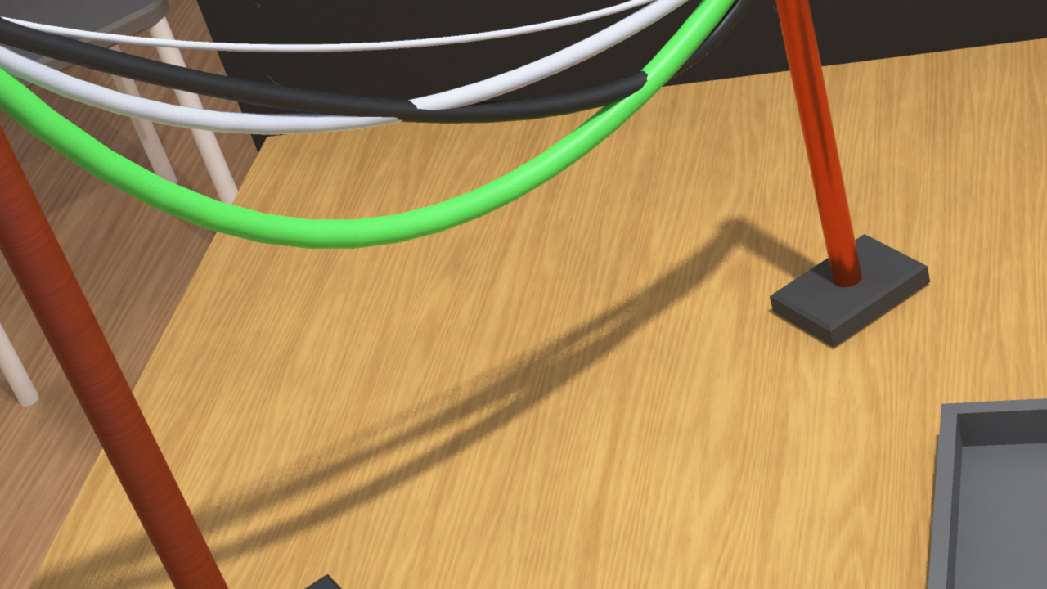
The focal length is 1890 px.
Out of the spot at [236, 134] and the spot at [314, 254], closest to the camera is the spot at [314, 254].
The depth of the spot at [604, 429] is 101.1 cm.
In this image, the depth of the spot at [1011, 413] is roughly 90.5 cm.
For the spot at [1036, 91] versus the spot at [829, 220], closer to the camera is the spot at [829, 220].
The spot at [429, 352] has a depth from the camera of 110.7 cm.
